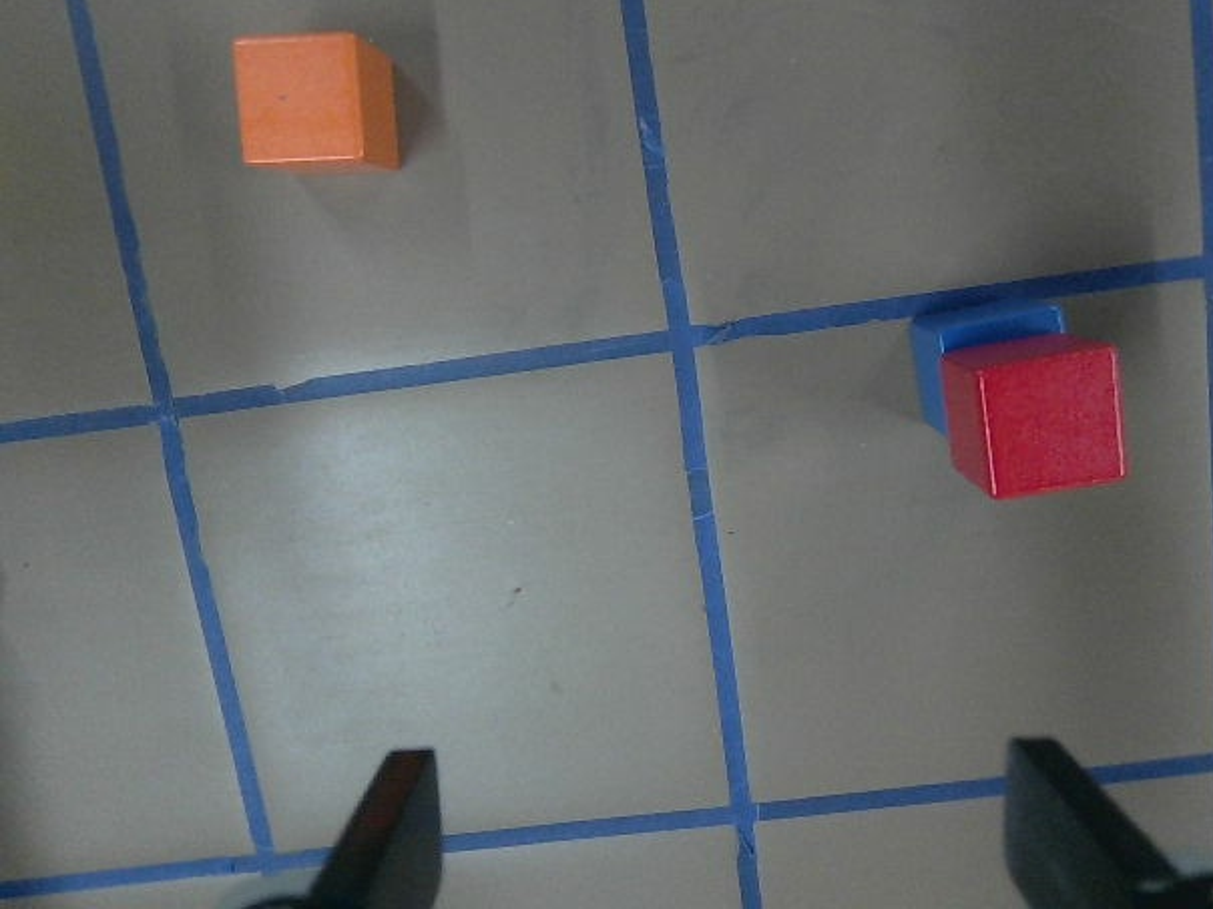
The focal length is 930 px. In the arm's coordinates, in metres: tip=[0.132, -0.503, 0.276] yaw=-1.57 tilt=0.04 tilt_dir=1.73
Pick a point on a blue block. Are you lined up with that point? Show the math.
Blue block: pixel (997, 322)
Spot straight below the gripper: (697, 480)
Error right in the image ~ 0.120 m
Error up in the image ~ 0.072 m
Image right, in the arm's axes = (cos(yaw), sin(yaw)) = (cos(-1.57), sin(-1.57)) = (0.001, -1.000)
Image up, in the arm's axes = (-sin(yaw), cos(yaw)) = (1.000, 0.001)
Move = error right * image right + error up * image up = 0.120 * (0.001, -1.000) + 0.072 * (1.000, 0.001) = (0.072, -0.120) m
Goal = tip + move = (0.132, -0.503) + (0.072, -0.120) = (0.204, -0.623) m
Length of the move = sqrt(0.072**2 + (-0.120)**2) = 0.140 m
Lined up (within 0.02 m)? 0.140 >= 0.02, so no
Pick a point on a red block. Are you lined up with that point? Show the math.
Red block: pixel (1033, 402)
Spot straight below the gripper: (697, 480)
Error right in the image ~ 0.119 m
Error up in the image ~ 0.043 m
Image right, in the arm's axes = (cos(yaw), sin(yaw)) = (cos(-1.57), sin(-1.57)) = (0.001, -1.000)
Image up, in the arm's axes = (-sin(yaw), cos(yaw)) = (1.000, 0.001)
Move = error right * image right + error up * image up = 0.119 * (0.001, -1.000) + 0.043 * (1.000, 0.001) = (0.043, -0.119) m
Goal = tip + move = (0.132, -0.503) + (0.043, -0.119) = (0.175, -0.622) m
Length of the move = sqrt(0.043**2 + (-0.119)**2) = 0.127 m
Lined up (within 0.02 m)? 0.127 >= 0.02, so no
